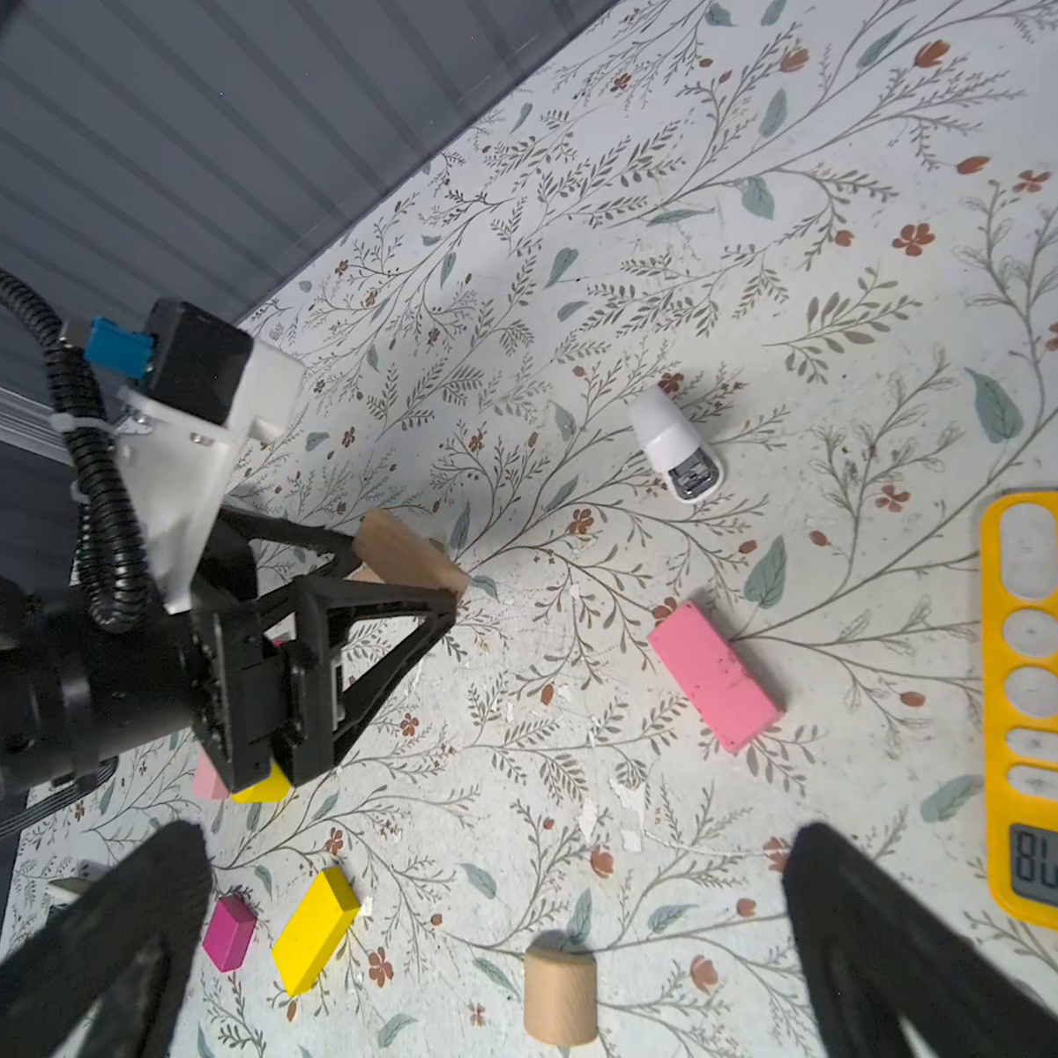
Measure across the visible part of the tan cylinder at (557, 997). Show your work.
True span ≈ 3.2 cm
Opposite edges: (525, 997), (596, 997)
Apparent span = 596 - 525 = 71 px
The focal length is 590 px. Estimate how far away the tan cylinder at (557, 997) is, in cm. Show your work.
Depth = focal length · true span / apparent span = 590 · 3.2 / 71 = 26.6 cm
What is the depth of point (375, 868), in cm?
36.1
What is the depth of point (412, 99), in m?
0.548
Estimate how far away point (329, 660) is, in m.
0.199
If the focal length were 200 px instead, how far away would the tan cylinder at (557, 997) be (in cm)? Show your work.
Depth = focal length · true span / apparent span = 200 · 3.2 / 71 = 9.0 cm
